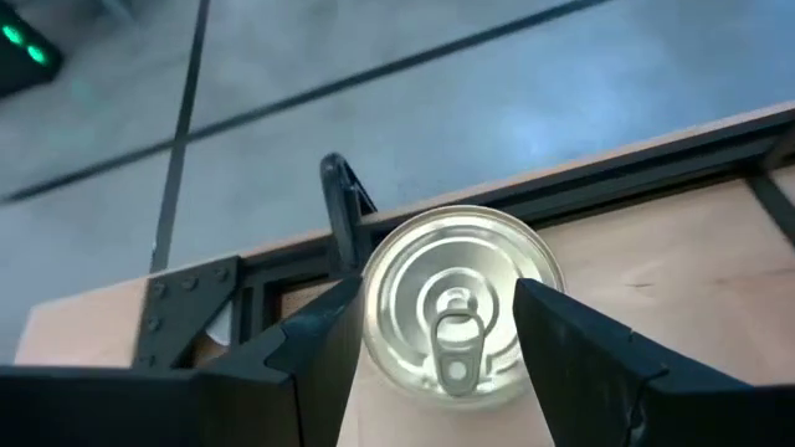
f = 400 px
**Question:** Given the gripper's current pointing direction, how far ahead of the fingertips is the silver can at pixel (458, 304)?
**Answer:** Close to 45 millimetres.

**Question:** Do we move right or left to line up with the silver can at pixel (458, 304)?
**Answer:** It's right for the silver can at pixel (458, 304).

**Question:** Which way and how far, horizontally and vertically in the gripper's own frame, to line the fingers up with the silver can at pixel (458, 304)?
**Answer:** It's 13 millimetres right and 28 millimetres down.

